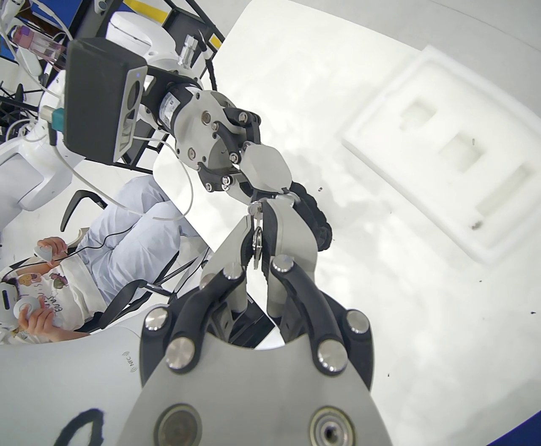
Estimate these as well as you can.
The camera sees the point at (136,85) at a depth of 0.121 meters.
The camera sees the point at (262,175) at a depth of 0.163 meters.
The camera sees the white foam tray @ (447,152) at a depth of 0.311 meters.
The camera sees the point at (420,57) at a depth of 0.313 meters.
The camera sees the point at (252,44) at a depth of 0.499 meters.
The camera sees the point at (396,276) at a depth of 0.361 meters.
